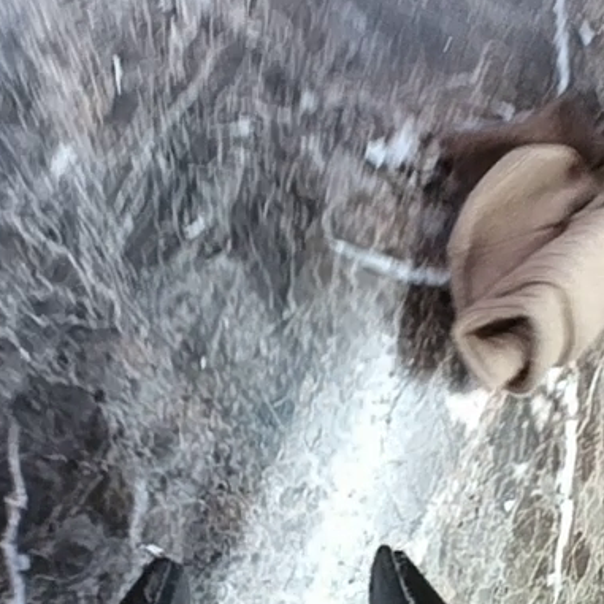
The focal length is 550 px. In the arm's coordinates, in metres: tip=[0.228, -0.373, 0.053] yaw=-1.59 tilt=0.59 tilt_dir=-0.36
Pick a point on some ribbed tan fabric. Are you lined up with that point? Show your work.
Ribbed tan fabric: pixel (550, 257)
Spot straight below the gripper: (239, 513)
Gap right in the picture ≈ 0.073 m
Gap up in the picture ≈ 0.063 m
Picture right, in the arm's axes = (cos(yaw), sin(yaw)) = (cos(-1.59), sin(-1.59)) = (-0.019, -1.000)
Picture up, in the arm's axes = (-sin(yaw), cos(yaw)) = (1.000, -0.019)
Move = gap right × picture right + gap up × picture up = 0.073 × (-0.019, -1.000) + 0.063 × (1.000, -0.019) = (0.062, -0.074) m
Target = tip + move = (0.228, -0.373) + (0.062, -0.074) = (0.290, -0.447) m
Length of the move = √(0.062² + (-0.074)²) = 0.097 m
Lined up (within 0.02 m)? 0.097 ≥ 0.02, so no
